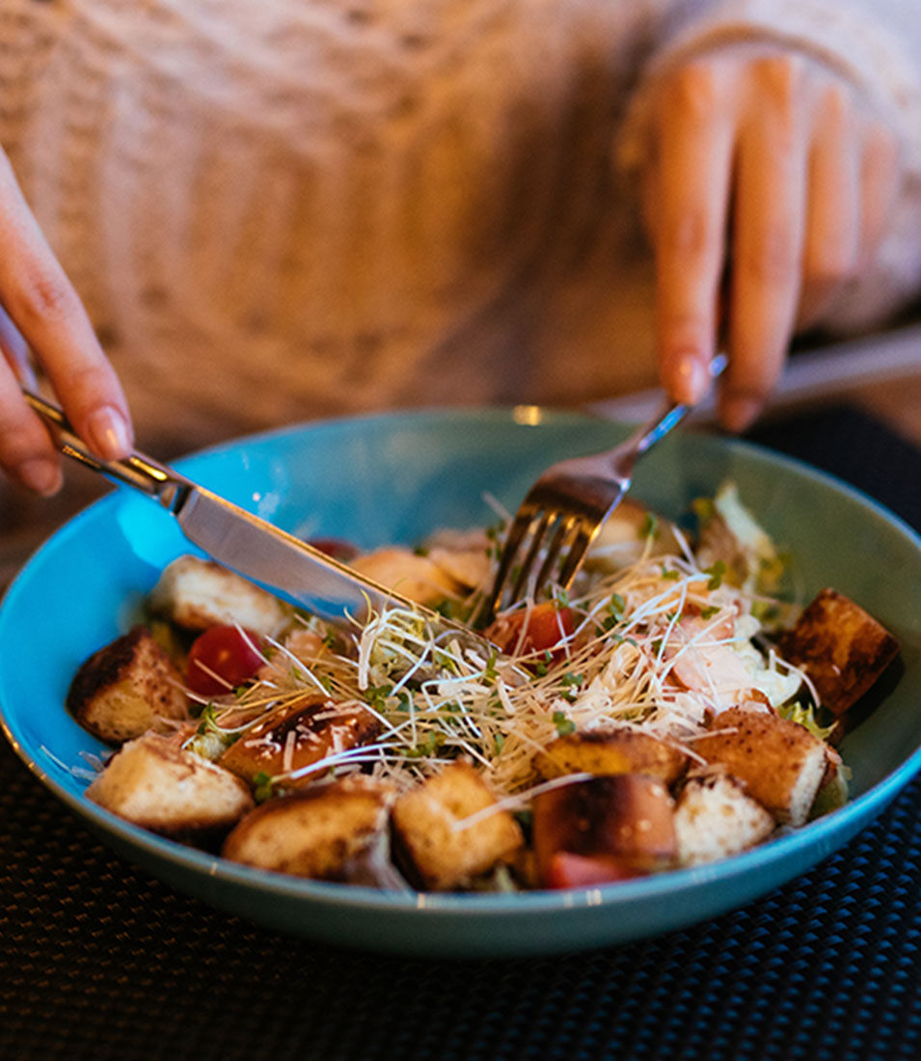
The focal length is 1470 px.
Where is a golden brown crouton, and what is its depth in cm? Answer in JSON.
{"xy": [311, 829], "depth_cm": 28.3}
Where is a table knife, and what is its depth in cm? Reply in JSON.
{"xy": [240, 534], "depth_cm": 34.9}
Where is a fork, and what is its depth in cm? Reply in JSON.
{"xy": [574, 508], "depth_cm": 38.5}
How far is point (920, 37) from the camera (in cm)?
51.7
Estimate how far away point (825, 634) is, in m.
0.35
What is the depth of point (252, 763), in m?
0.32
